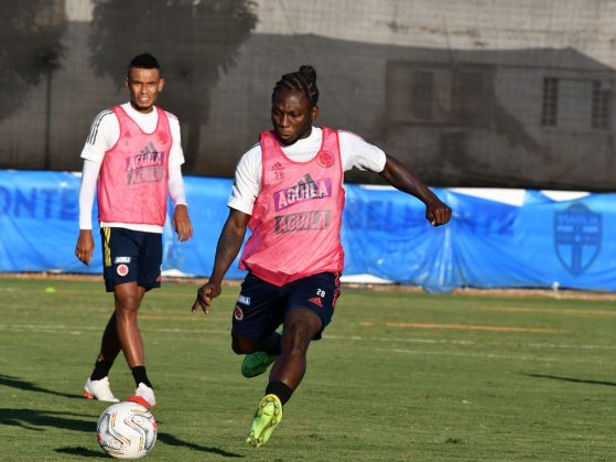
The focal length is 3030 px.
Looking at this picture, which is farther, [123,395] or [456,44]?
[456,44]

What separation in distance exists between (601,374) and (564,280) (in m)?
24.8

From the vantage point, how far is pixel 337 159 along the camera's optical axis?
15.9 metres

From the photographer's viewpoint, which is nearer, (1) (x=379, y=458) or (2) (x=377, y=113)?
(1) (x=379, y=458)

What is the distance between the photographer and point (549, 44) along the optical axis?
48.9 meters

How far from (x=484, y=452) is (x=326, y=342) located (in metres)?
15.6

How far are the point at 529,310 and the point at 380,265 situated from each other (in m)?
7.05

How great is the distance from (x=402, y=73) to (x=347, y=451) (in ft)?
108

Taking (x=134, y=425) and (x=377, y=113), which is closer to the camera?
(x=134, y=425)

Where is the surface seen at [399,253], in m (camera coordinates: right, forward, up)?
(1.55, 51.24, -0.37)

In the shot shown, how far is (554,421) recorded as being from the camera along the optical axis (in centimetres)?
1930

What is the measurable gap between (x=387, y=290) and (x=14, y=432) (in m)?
35.1

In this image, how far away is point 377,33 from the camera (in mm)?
48493

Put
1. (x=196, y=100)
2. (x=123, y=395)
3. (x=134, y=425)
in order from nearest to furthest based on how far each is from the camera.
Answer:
(x=134, y=425) → (x=123, y=395) → (x=196, y=100)

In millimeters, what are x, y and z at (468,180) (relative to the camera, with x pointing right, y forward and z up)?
(2607, 49159, 821)

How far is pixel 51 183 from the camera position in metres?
49.8

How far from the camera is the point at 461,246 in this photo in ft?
169

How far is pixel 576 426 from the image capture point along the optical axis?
18.9 metres

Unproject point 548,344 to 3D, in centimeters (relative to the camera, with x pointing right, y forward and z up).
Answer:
(261, 3303, -124)

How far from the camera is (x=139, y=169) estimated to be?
775 inches

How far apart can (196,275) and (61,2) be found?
18.6ft

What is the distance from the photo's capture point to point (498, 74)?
48.8m

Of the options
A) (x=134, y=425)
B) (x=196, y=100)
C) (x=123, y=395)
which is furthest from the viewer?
(x=196, y=100)
